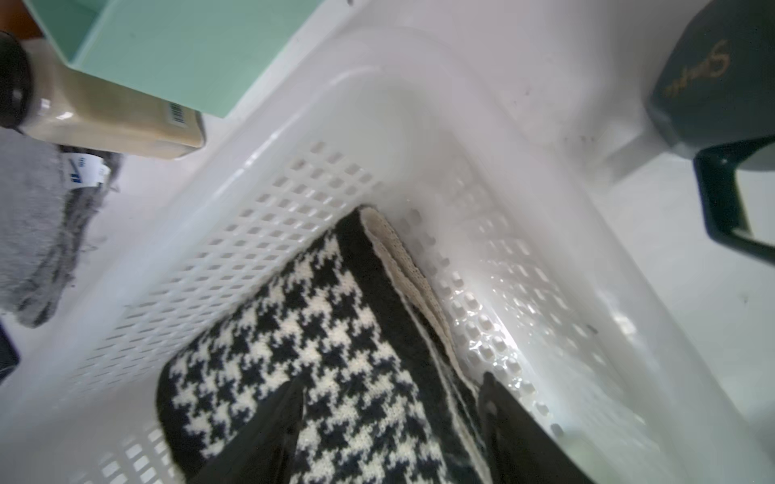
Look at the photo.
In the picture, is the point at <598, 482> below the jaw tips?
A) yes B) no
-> A) yes
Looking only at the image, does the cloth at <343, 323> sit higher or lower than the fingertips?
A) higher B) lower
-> A) higher
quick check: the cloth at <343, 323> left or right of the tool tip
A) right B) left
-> B) left
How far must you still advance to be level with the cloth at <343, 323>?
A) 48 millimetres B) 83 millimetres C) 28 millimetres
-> A) 48 millimetres
